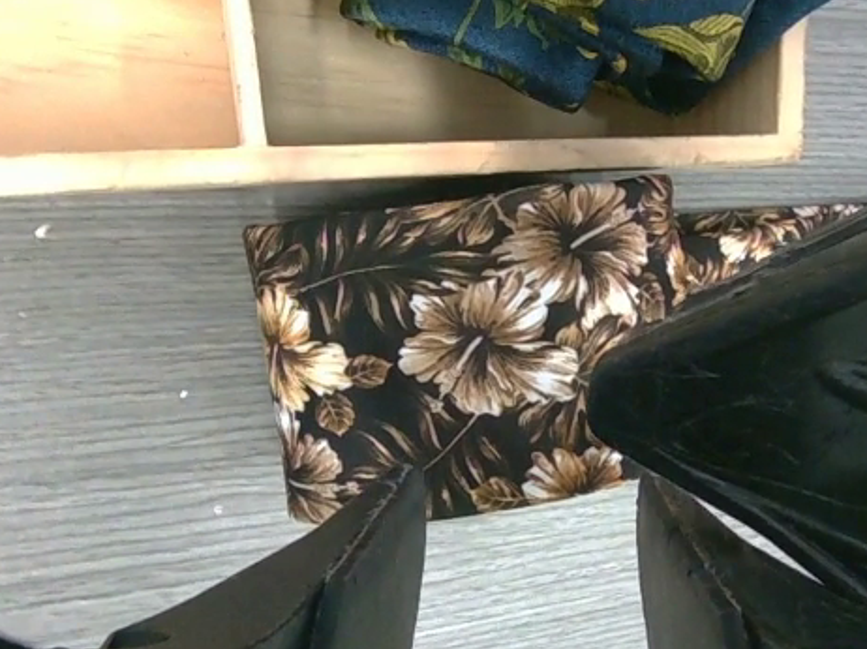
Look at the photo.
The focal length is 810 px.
- the fabric at column 445, row 308 along-axis offset from the jaw tips: 25 millimetres.
- the fabric at column 445, row 308 lateral side vs the fingertips: Left.
